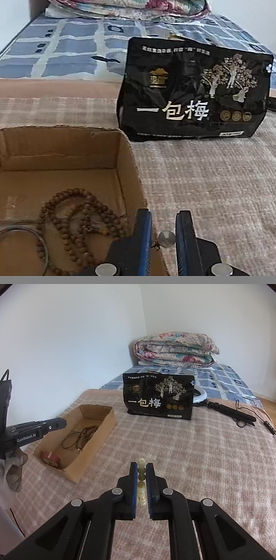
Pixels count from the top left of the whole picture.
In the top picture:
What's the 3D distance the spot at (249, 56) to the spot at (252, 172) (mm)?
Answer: Roughly 173 millimetres.
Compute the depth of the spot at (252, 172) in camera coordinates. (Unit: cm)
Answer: It's roughly 37.0 centimetres from the lens.
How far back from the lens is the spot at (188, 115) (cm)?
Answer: I'd say 39.2 centimetres.
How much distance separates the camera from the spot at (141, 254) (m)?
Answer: Maybe 0.088 metres.
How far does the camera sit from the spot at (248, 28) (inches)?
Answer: Depth: 62.5 inches.
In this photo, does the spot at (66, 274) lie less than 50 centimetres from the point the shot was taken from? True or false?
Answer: true
